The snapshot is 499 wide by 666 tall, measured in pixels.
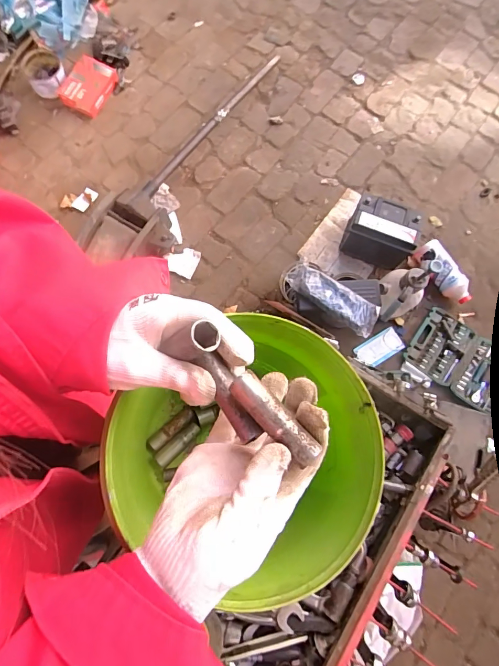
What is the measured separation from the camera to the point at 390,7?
1.700m

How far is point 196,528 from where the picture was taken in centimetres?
23.8

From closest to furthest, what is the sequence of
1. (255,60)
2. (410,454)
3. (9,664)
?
(9,664)
(410,454)
(255,60)

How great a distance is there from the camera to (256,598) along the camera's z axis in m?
0.321

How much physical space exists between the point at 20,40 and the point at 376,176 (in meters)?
1.524

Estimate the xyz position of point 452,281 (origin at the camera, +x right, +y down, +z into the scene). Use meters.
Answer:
(0.709, -0.178, 1.314)

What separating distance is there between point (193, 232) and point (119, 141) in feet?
1.584

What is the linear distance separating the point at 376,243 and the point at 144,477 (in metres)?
1.095

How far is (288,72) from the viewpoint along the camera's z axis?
1.589m

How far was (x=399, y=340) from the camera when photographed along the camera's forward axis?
4.354 feet

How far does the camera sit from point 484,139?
5.062 feet

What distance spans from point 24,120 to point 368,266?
4.828 ft

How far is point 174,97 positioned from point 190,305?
158.9cm

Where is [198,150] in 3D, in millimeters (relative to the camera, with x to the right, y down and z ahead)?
(-203, -732, 1509)

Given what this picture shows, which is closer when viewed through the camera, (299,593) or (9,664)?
(9,664)

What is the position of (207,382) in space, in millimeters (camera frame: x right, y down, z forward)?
(-32, 37, 281)

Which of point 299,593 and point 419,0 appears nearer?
point 299,593

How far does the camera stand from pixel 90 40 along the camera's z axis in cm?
154.6

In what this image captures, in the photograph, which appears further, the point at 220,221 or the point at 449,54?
the point at 449,54

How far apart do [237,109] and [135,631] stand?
66.71 inches

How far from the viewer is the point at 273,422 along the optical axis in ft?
0.843

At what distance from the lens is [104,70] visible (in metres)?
1.500

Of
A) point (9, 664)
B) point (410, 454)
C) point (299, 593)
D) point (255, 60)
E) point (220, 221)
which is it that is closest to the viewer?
point (9, 664)
